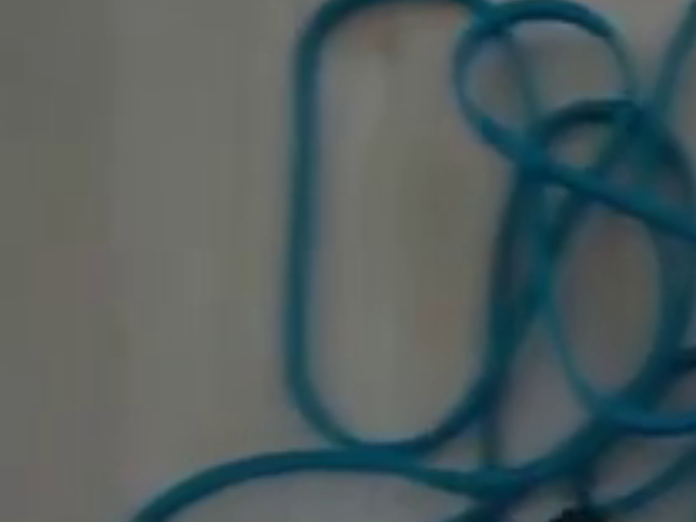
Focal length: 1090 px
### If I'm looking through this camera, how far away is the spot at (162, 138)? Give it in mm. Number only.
172

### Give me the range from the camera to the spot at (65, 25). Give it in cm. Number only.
18.5

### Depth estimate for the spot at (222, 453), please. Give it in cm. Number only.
15.2

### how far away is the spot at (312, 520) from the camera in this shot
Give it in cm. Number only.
14.4

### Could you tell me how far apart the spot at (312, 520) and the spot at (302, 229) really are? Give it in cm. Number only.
4.1

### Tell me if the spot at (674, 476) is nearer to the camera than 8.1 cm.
no

